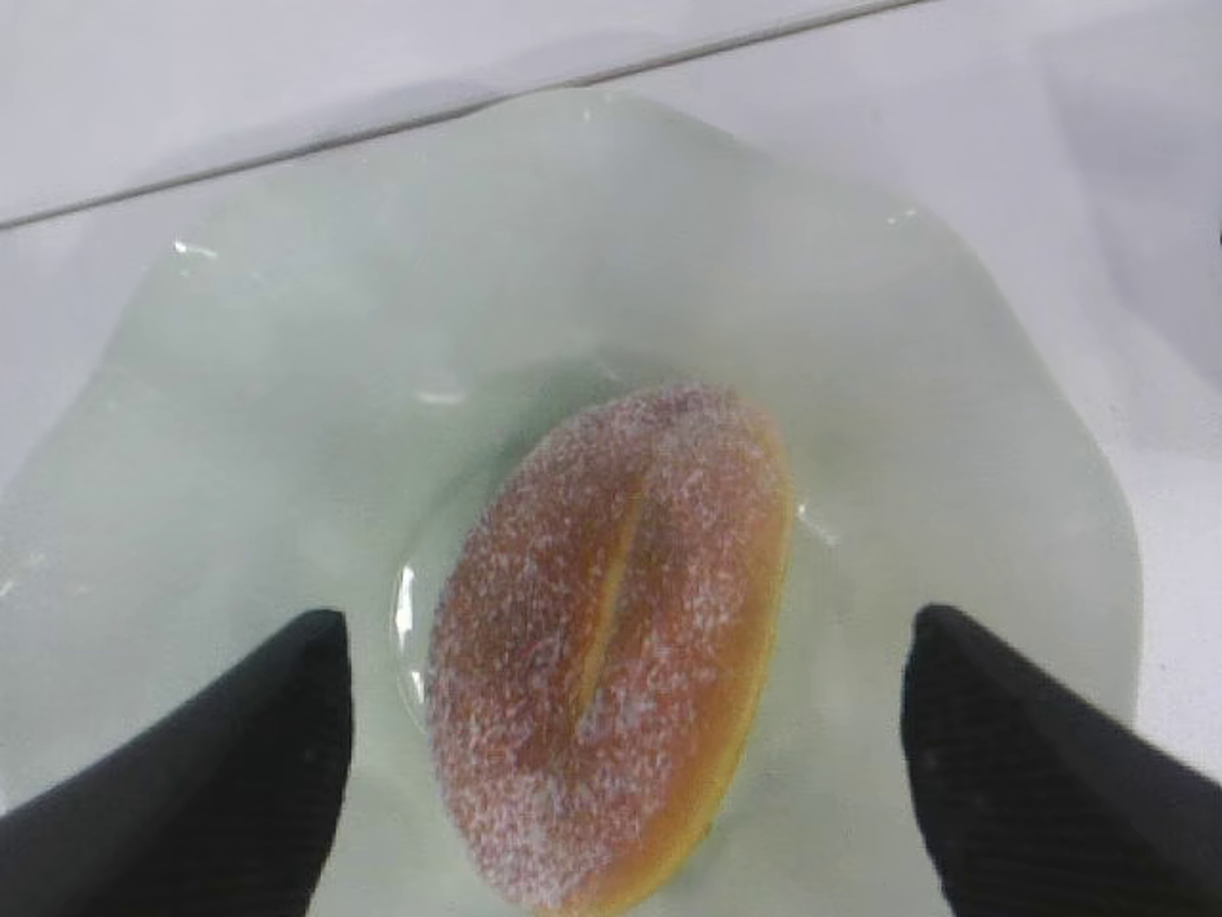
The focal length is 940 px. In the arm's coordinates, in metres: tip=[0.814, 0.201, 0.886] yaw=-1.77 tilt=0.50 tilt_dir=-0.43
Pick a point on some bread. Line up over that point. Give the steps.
Bread: at (611, 629)
Where the gripper would land: (599, 642)
Gap right in the image ≈ 0.003 m
Gap up in the image ≈ 0.002 m
Image right, in the arm's axes = (cos(yaw), sin(yaw)) = (cos(-1.77), sin(-1.77)) = (-0.198, -0.980)
Image up, in the arm's axes = (-sin(yaw), cos(yaw)) = (0.980, -0.198)
Move = gap right × image right + gap up × image up = 0.003 × (-0.198, -0.980) + 0.002 × (0.980, -0.198) = (0.001, -0.003) m
Target = tip + move = (0.814, 0.201) + (0.001, -0.003) = (0.815, 0.198) m
Distance to move = √(0.001² + (-0.003)²) = 0.003 m
Lined up to begin with (within 0.02 m)? 0.003 < 0.02, so yes
